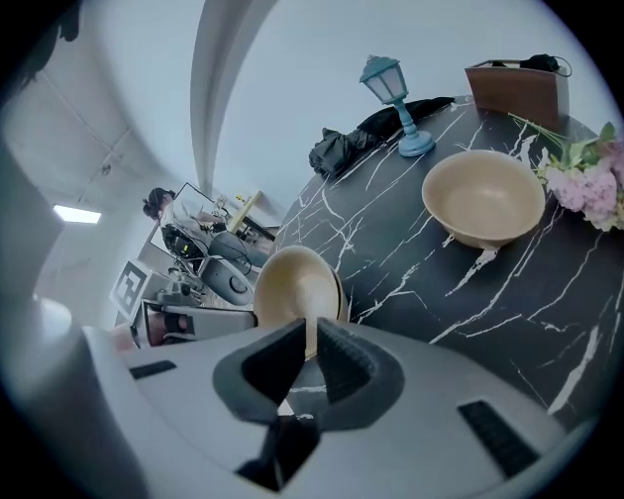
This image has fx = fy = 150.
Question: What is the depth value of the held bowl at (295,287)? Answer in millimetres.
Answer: Approx. 179 millimetres

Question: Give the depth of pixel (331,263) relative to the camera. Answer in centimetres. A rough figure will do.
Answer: Approx. 23 centimetres

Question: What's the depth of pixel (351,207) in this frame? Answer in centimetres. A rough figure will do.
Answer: Approx. 28 centimetres

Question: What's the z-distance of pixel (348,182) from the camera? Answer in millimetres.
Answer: Approx. 333 millimetres

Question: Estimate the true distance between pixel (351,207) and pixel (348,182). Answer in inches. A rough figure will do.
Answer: Approx. 4 inches

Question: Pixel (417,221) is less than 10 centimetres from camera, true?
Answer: No

